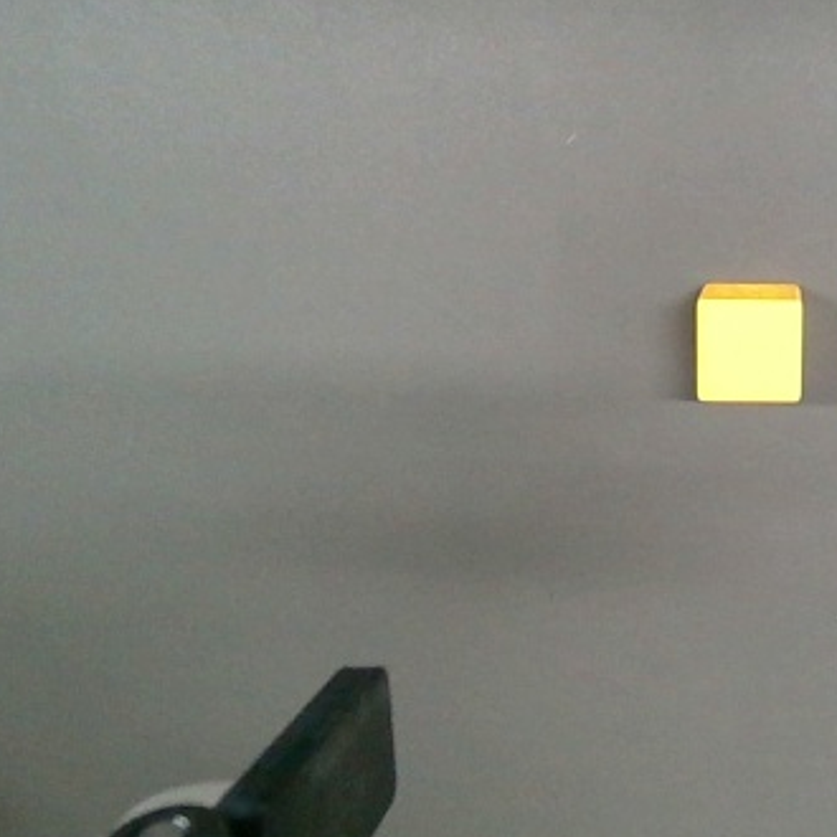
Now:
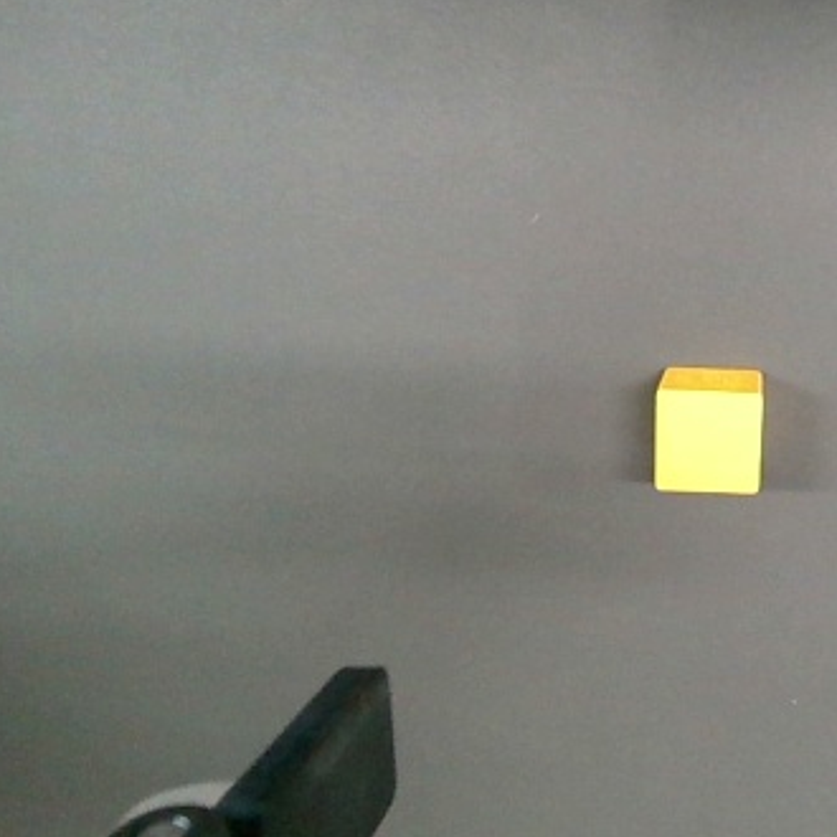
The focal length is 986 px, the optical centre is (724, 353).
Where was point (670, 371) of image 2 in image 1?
[710, 286]
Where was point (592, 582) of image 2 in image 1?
[636, 502]
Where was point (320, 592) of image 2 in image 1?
[370, 519]
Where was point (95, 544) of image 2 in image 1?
[150, 477]
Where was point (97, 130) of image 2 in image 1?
[140, 65]
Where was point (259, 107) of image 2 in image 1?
[297, 37]
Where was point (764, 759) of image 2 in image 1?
[811, 676]
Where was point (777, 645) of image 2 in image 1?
[821, 561]
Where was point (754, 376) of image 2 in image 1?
[792, 289]
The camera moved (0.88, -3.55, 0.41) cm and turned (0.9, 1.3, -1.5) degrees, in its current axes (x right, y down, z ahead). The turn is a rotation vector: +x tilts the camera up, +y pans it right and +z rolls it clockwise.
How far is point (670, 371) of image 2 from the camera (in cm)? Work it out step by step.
Match in image 1: (710, 286)
Lens distortion: small
Without the rotation = (710, 286) rotated by (-0.9, -1.3, 1.5) degrees = (689, 301)
Shift in y = 301 - 371 = -70 px
Pixels from centre = 301 - 353 = -52 px
Depth = (focal length * move down - pixels from centre * move ahead) / shift = (986 * (-3.55) - (-52) * 0.41) / (-70) = (-3500.3 - (-21.32)) / (-70) = -3478.98 / (-70) = 49.7 cm
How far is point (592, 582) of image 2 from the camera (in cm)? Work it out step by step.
Match in image 1: (636, 502)
Lens distortion: small
Without the rotation = (636, 502) rotated by (-0.9, -1.3, 1.5) degrees = (609, 516)
Shift in y = 516 - 582 = -66 px
Pixels from centre = 516 - 353 = 163 px
Depth = (focal length * move down - pixels from centre * move ahead) / shift = (986 * (-3.55) - 163 * 0.41) / (-66) = (-3500.3 - 66.83) / (-66) = -3567.13 / (-66) = 54.0 cm
